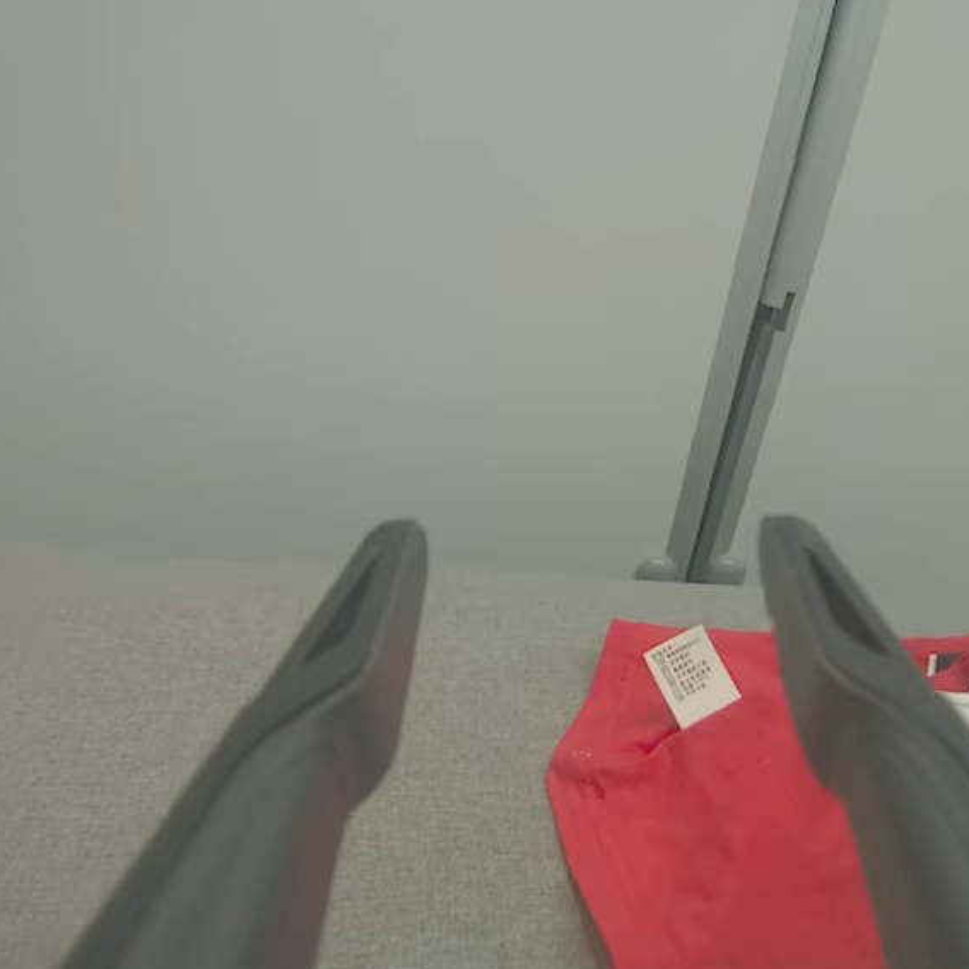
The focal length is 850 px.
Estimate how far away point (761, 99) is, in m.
0.650
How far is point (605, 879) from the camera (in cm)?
26.2
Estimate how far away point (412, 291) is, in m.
0.633
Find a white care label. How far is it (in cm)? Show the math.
Location: (686, 665)
Endpoints: (671, 639), (711, 713)
Apparent size = √((711 - 671)² + (713 - 639)²) = 84 px
Physical size ≈ 3.0 cm
Depth = focal length × physical size / apparent size = 850 × 3.0 / 84 = 30.4 cm
